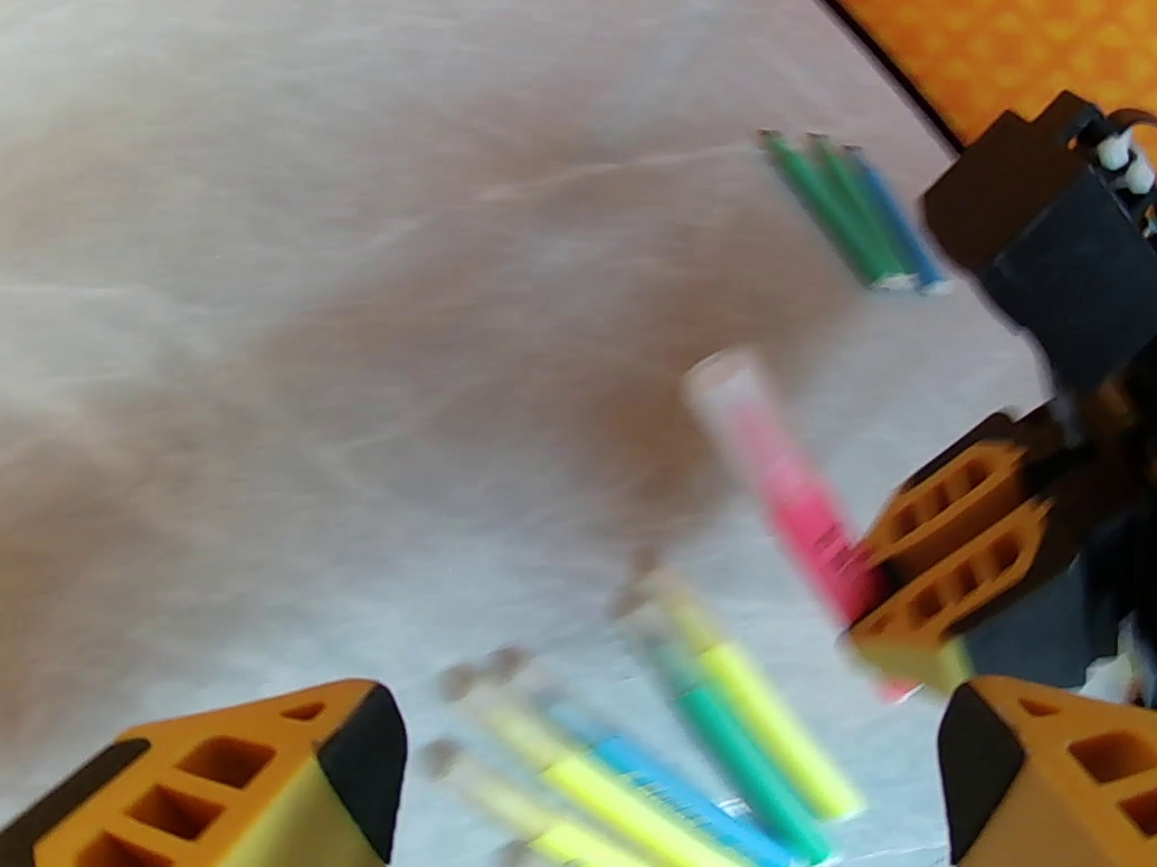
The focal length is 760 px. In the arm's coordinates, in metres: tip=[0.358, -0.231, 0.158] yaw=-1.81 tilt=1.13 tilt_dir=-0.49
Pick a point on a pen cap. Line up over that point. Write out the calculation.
Pen cap: at (451, 765)
Going straight down, the gripper lands at: (394, 733)
Error right in the picture ≈ 0.018 m
Error up in the picture ≈ -0.009 m
Picture right, in the arm's axes = (cos(yaw), sin(yaw)) = (cos(-1.81), sin(-1.81)) = (-0.237, -0.972)
Picture up, in the arm's axes = (-sin(yaw), cos(yaw)) = (0.972, -0.237)
Move = error right · picture right + error up · picture up = 0.018 · (-0.237, -0.972) + (-0.009) · (0.972, -0.237) = (-0.013, -0.015) m
New position = tip + move = (0.358, -0.231) + (-0.013, -0.015) = (0.345, -0.246) m
Length of the move = √((-0.013)² + (-0.015)²) = 0.01985 m
Lined up to begin with (within 0.02 m)? 0.01985 < 0.02, so yes
